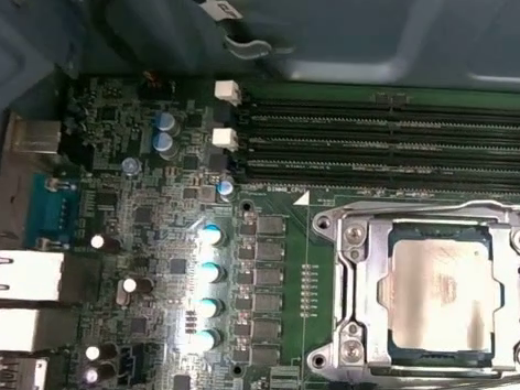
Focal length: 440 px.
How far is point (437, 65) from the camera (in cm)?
17.9
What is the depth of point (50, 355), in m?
0.158
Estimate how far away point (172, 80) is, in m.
0.190
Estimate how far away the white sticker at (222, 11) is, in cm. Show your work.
Physical span ~ 1.1 cm
Endpoints: (206, 1), (234, 19)
Apparent span = sqrt((234 - 206)**2 + (19 - 1)**2) = 33 px
Distance = focal length * physical span / apparent span = 440 * 1.1 / 33 = 14.7 cm
